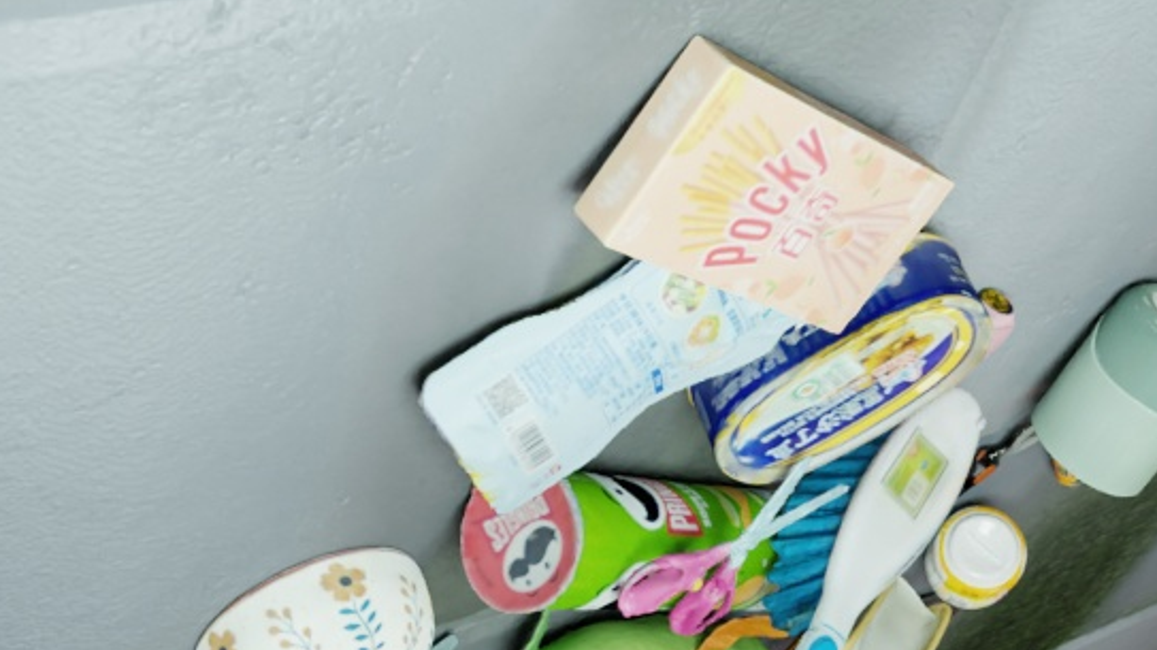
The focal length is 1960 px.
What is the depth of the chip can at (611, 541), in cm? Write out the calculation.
Opposite edges: (459, 556), (767, 494)
Actual size across the view ≈ 16.1 cm
Size in pixels = √((767 - 459)² + (556 - 494)²) = 314 px
Distance = focal length × actual size / size in pixels = 1960 × 16.1 / 314 = 100.5 cm
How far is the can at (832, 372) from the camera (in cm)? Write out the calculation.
Opposite edges: (720, 471), (992, 289)
Actual size across the view ≈ 15.5 cm
Size in pixels = √((992 - 720)² + (471 - 289)²) = 327 px
Distance = focal length × actual size / size in pixels = 1960 × 15.5 / 327 = 92.9 cm
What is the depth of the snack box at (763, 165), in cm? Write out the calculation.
Opposite edges: (627, 126), (887, 272)
Actual size across the view ≈ 11.9 cm
Size in pixels = √((887 - 627)² + (272 - 126)²) = 298 px
Distance = focal length × actual size / size in pixels = 1960 × 11.9 / 298 = 78.3 cm
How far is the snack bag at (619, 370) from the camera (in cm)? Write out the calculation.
Opposite edges: (470, 482), (758, 304)
Actual size across the view ≈ 14.6 cm
Size in pixels = √((758 - 470)² + (482 - 304)²) = 339 px
Distance = focal length × actual size / size in pixels = 1960 × 14.6 / 339 = 84.4 cm
